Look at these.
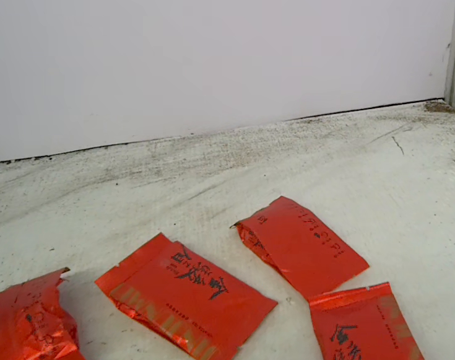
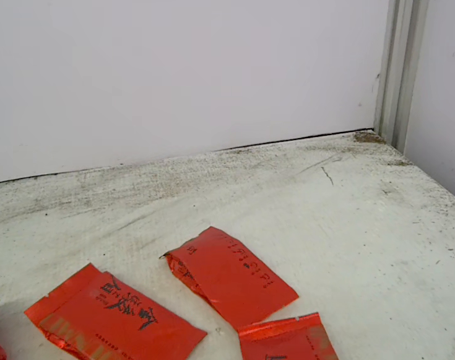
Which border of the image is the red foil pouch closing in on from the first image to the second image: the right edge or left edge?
left edge
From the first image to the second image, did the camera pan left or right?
right
